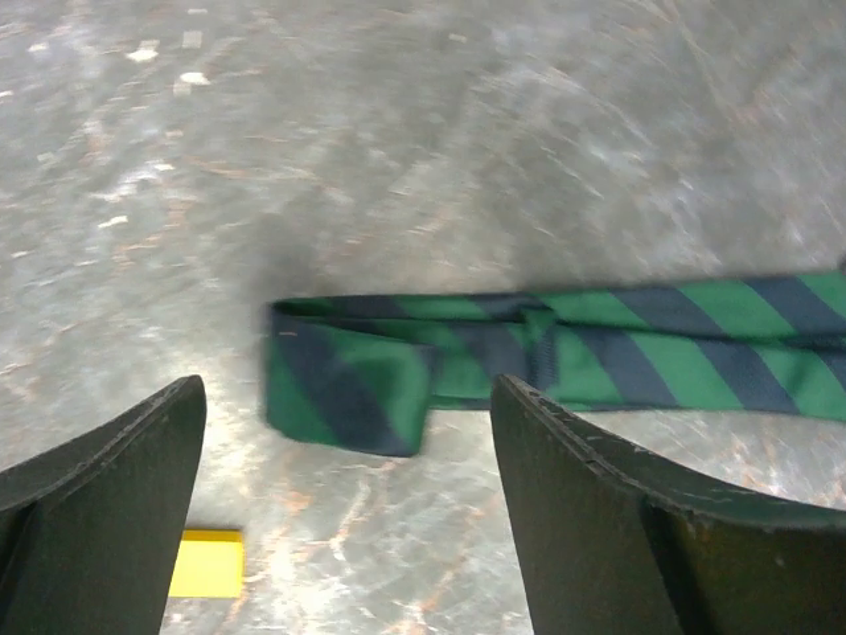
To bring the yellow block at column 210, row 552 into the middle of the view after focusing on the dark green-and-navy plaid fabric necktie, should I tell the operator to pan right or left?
left
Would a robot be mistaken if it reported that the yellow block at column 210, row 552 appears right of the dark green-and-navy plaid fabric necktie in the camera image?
yes
